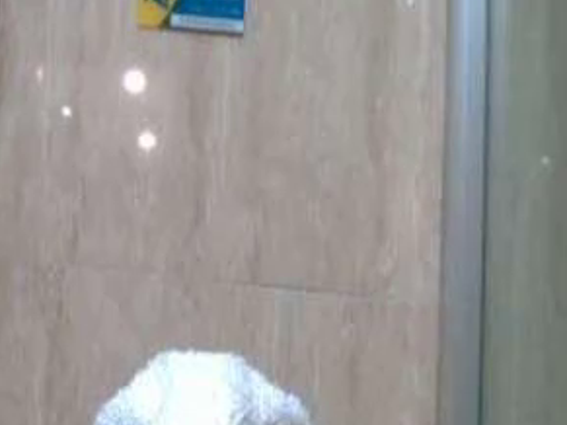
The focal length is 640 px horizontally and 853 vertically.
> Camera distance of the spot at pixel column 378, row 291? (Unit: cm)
It's about 69.9 cm away.
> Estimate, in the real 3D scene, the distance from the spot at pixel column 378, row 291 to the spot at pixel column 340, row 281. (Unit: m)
Approximately 0.041 m.
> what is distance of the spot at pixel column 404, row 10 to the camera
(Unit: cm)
The depth is 74.0 cm.
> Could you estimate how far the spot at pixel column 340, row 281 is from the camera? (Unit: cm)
I'd estimate 69.3 cm.
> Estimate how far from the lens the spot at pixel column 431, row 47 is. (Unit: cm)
Depth: 74.0 cm.
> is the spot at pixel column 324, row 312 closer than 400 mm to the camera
no
